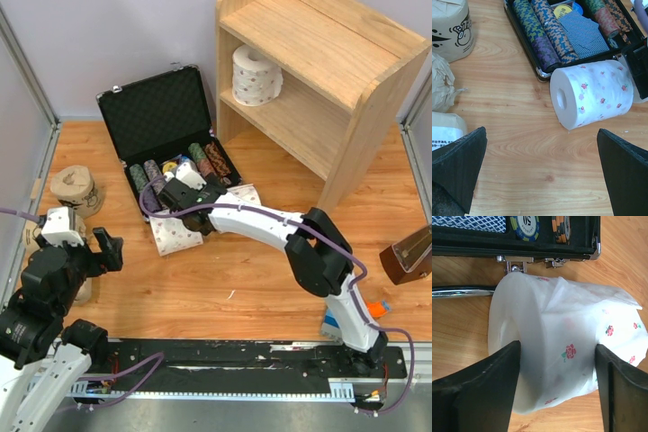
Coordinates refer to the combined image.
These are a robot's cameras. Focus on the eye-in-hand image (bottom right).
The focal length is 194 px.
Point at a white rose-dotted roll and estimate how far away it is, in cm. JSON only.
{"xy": [569, 328], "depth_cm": 12.8}
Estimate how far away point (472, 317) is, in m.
0.186
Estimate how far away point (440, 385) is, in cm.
6.5
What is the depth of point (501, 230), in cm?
16.6
